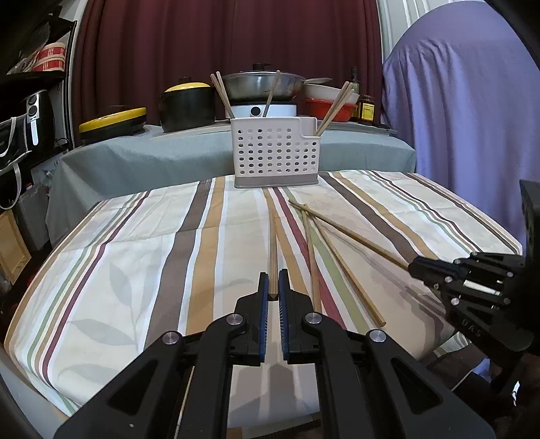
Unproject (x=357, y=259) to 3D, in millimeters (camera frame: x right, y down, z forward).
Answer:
(101, 38, 229)

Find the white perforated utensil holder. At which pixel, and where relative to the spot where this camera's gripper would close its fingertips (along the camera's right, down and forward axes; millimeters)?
[275,152], offset (6, -185, 265)

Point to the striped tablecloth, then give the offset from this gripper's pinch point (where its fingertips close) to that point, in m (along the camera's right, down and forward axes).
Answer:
(141, 256), offset (-0.171, 0.004, 0.100)

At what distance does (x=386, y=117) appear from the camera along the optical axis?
0.844 metres

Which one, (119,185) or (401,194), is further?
(119,185)

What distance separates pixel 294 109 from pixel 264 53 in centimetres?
51.5

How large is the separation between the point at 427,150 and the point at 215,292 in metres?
0.894

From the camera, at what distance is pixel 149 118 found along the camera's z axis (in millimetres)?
828

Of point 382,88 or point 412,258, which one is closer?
point 412,258

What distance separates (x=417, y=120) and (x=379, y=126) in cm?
19.4

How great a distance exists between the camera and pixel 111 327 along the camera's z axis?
0.137m

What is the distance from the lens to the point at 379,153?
60.2 centimetres

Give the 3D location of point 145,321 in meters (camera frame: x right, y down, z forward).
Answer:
(-0.119, 0.089, 0.152)

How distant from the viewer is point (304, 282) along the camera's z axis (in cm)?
20.1

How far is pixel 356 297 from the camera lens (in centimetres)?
18.1

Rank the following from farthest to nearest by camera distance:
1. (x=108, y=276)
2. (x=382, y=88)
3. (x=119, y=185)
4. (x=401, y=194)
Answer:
(x=382, y=88), (x=119, y=185), (x=401, y=194), (x=108, y=276)

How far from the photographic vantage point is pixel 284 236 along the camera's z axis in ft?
0.894

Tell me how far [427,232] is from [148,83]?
1248 millimetres

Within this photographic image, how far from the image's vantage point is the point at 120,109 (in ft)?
2.458
